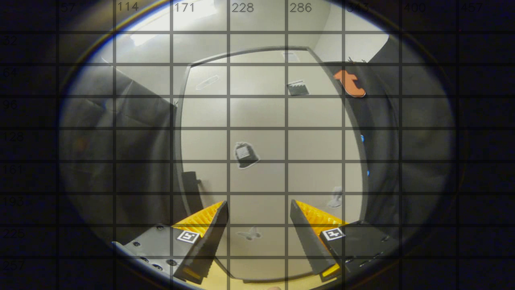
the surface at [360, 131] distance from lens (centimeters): 66
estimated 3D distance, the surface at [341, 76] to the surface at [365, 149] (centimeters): 62
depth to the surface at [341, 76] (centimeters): 69
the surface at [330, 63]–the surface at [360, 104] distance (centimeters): 47
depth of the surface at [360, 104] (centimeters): 65
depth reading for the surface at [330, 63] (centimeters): 72
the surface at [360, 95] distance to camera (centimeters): 64
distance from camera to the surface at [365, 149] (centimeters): 64
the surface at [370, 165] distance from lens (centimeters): 62
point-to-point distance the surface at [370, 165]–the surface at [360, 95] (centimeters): 54
